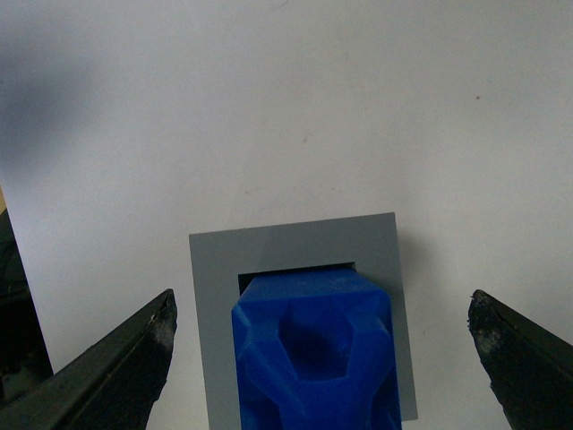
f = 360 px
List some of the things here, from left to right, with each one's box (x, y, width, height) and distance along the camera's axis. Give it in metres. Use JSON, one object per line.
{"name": "gray square block", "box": [190, 213, 227, 217], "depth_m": 0.152}
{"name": "blue plastic object", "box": [232, 268, 169, 162], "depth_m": 0.091}

